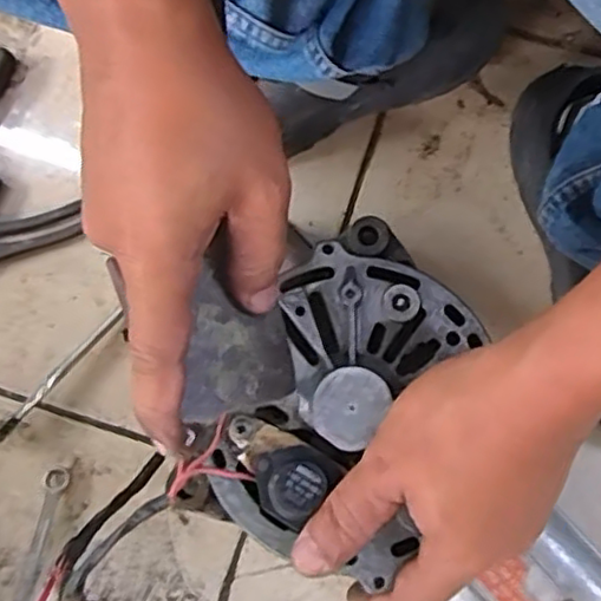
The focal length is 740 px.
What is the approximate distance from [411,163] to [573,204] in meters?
0.163

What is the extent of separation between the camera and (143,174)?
25.3cm

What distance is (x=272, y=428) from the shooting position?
323 millimetres

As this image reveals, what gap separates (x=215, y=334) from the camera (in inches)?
12.09

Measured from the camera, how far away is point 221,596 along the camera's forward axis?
548 mm

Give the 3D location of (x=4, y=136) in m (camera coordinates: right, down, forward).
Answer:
(-0.243, -0.137, 0.630)

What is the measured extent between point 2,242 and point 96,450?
7.11 inches

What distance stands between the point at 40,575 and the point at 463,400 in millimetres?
415

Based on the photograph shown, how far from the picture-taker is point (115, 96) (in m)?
0.251

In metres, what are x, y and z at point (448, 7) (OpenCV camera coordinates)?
(0.102, -0.203, 0.496)

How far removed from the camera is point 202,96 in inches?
9.86

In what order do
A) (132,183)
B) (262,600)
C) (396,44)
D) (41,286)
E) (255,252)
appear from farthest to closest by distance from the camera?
(41,286), (262,600), (396,44), (255,252), (132,183)

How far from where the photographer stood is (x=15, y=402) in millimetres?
584

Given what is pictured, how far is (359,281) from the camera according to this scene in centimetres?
33.7

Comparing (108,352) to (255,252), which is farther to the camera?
(108,352)

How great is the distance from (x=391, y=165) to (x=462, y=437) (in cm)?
36.2

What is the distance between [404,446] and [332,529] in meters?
0.046

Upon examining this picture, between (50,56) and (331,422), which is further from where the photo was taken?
(50,56)

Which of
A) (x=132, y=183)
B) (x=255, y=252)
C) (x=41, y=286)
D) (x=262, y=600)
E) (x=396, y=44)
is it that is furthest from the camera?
(x=41, y=286)

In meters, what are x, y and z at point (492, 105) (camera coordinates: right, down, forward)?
(0.160, -0.163, 0.597)

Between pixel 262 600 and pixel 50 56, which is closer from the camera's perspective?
pixel 262 600

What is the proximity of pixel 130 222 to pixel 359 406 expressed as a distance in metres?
0.121

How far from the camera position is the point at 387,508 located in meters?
0.289
